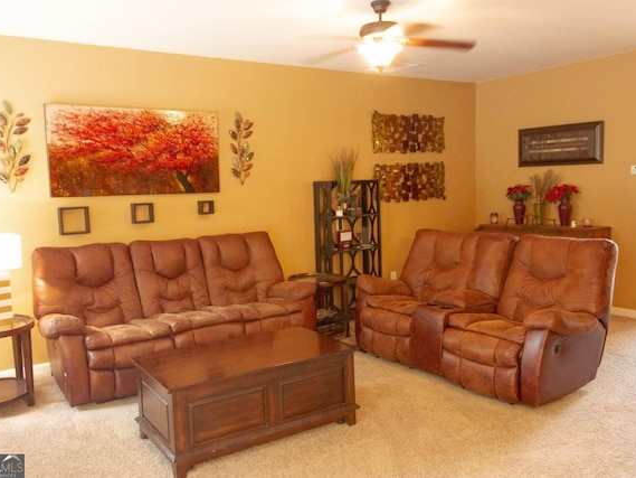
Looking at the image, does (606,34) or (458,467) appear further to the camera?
(606,34)

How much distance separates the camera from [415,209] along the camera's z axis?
659cm

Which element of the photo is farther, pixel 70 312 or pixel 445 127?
pixel 445 127

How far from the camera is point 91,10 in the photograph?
3.76 meters

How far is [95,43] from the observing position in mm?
4557

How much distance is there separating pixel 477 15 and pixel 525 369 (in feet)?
7.98

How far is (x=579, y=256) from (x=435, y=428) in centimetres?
159

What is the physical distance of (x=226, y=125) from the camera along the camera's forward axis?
526 centimetres

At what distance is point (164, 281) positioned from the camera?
4.63 metres

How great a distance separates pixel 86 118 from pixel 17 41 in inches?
27.7

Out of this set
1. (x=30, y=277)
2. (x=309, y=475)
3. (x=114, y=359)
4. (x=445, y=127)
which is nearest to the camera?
(x=309, y=475)

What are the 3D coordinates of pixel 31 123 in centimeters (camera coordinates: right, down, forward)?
(-215, -86, 437)

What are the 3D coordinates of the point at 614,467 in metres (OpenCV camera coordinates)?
(1.46, 1.12, 2.90)

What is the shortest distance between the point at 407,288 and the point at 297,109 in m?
2.03

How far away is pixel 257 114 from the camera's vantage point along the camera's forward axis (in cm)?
543

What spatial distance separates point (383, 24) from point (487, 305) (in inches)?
85.2

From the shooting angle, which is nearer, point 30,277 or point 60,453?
point 60,453

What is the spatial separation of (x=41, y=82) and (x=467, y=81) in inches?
181

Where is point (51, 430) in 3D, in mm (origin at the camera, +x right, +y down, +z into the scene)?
(-1573, 1130, 3445)

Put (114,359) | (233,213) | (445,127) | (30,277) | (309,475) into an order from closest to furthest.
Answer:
(309,475) < (114,359) < (30,277) < (233,213) < (445,127)

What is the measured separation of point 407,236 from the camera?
653cm

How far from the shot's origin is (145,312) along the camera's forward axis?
4.46m

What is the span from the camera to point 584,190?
604 cm
